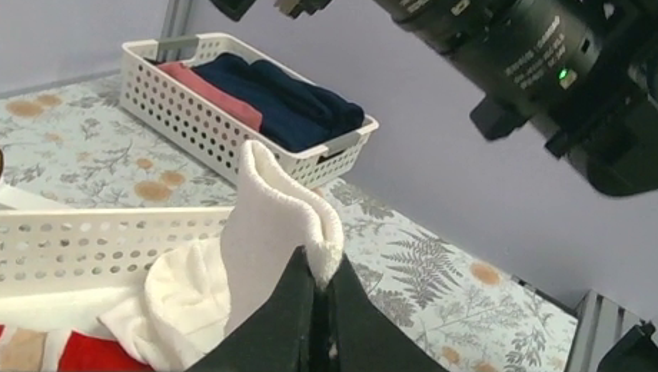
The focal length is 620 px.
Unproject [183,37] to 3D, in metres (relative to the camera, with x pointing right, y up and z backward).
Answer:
(-0.205, 0.209, -0.867)

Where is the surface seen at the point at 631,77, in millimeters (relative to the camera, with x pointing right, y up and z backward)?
(125, 45, -251)

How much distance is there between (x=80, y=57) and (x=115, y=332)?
1.701 ft

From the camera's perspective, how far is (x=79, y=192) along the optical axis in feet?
2.10

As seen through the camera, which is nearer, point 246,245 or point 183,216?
point 246,245

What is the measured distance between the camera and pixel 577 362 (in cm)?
67.5

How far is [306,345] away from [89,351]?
0.42 m

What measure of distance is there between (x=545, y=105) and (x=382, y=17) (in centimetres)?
61.4

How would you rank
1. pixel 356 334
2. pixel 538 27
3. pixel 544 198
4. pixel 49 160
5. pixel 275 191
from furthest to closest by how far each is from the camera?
pixel 544 198, pixel 49 160, pixel 538 27, pixel 275 191, pixel 356 334

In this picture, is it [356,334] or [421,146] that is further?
[421,146]

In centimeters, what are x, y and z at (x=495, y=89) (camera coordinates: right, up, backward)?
(7.1, 4.1, -26.1)

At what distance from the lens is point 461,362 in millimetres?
614

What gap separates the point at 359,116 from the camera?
0.84 metres

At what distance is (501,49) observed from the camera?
24.5 cm

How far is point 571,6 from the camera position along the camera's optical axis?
0.811 ft

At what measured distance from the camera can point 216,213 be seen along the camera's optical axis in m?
0.55

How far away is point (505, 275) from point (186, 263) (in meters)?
0.42

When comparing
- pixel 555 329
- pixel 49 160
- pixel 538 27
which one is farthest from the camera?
pixel 555 329

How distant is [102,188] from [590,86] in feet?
1.75

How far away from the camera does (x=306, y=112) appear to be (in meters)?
0.84

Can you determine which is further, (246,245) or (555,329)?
(555,329)

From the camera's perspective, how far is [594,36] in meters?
0.25

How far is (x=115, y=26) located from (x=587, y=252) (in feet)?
2.39
